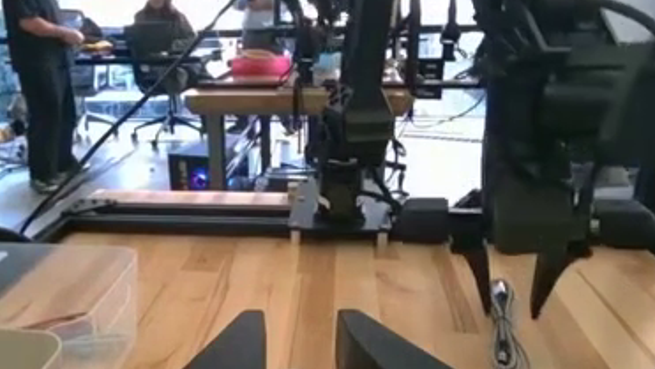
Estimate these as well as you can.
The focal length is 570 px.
I want to know how far the point at (43, 223) is from the camera. No need to be exact.
Answer:
The image puts the point at (43, 223) at a depth of 71 centimeters.
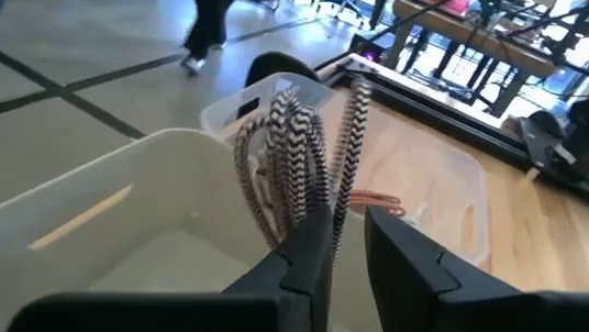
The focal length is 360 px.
I want to know how far the point at (267, 85) is from the camera. No need to be exact.
Answer:
The image puts the point at (267, 85) at a depth of 33 centimeters.
